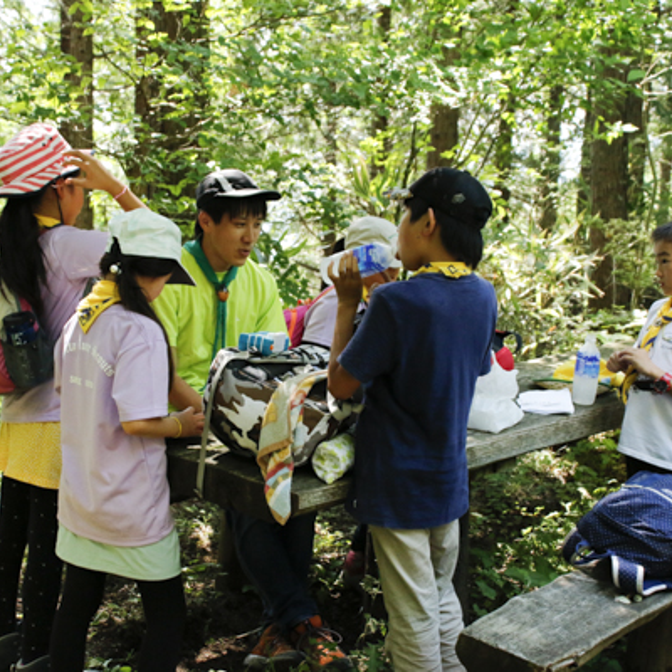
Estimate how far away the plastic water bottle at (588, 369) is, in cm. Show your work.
Edge pixels: (592, 334), (582, 405)
True size ≈ 33.7 cm
Size in pixels = sqrt((592 - 582)^2 + (405 - 334)^2) = 72 px
Focal length ≈ 720 px
Distance = focal length * true size / size in pixels = 720 * 33.7 / 72 = 337.0 cm
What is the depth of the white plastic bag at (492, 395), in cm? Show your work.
Edge pixels: (493, 357), (493, 433)
True size ≈ 30.4 cm
Size in pixels = 433 - 357 = 76 px
Distance = focal length * true size / size in pixels = 720 * 30.4 / 76 = 288.0 cm
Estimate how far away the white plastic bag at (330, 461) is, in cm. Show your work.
Edge pixels: (333, 437), (332, 482)
True size ≈ 13.8 cm
Size in pixels = sqrt((333 - 332)^2 + (482 - 437)^2) = 45 px
Distance = focal length * true size / size in pixels = 720 * 13.8 / 45 = 220.8 cm
